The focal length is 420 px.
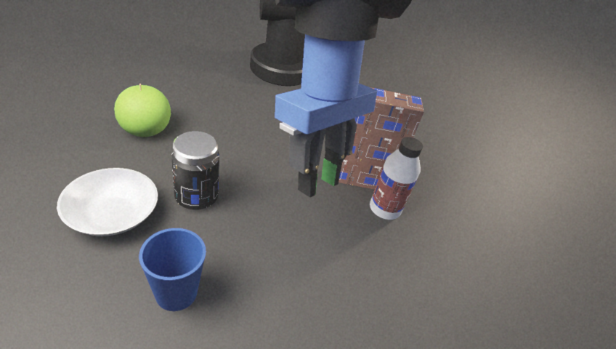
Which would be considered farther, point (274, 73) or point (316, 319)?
point (274, 73)

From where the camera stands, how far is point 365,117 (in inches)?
23.17

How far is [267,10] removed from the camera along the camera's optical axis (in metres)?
0.776

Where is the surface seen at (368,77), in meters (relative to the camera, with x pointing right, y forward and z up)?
(0.139, 0.958, 0.222)

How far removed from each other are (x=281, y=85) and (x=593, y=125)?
2.366ft

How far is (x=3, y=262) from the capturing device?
47.9cm

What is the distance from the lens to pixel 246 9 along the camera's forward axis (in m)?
1.131

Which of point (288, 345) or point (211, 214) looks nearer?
point (288, 345)

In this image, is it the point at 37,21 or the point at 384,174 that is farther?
the point at 37,21

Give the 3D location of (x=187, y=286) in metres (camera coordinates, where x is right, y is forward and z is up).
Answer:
(-0.125, 0.434, -0.116)

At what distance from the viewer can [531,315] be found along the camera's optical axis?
0.544m

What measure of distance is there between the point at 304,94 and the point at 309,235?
0.224m

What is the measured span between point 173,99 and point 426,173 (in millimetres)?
475

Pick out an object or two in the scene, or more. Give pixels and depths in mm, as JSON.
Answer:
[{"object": "bowl", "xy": [107, 201], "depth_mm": 563}, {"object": "bottle", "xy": [396, 179], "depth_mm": 580}, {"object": "box", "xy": [380, 137], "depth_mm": 608}, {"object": "jar", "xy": [195, 170], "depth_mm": 529}]

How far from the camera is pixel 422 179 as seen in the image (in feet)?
2.349

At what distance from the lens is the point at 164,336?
447 mm

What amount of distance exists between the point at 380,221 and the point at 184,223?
0.922 feet

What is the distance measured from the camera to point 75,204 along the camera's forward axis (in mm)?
540
